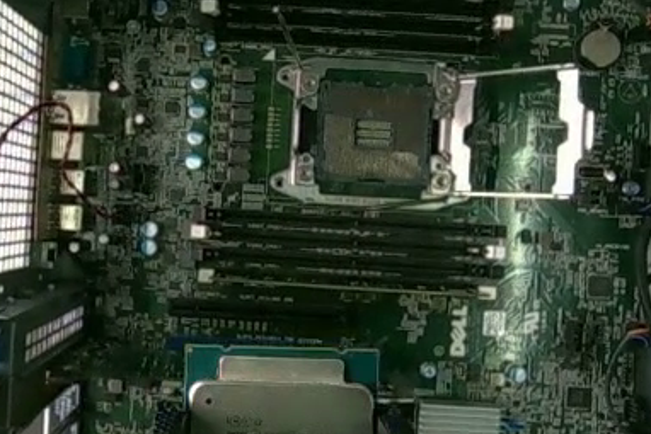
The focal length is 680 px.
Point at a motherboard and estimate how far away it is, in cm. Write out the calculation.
Position in the image: (389, 160)
Opposite edges: (50, 207), (629, 249)
Size in the image = sqrt((629 - 50)^2 + (249 - 207)^2) = 581 px
Physical size ≈ 30.0 cm
Distance from the camera = focal length * physical size / size in the image = 680 * 30.0 / 581 = 35.1 cm
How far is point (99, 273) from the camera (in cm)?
35.8
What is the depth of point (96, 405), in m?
0.356
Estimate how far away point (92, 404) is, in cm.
35.6
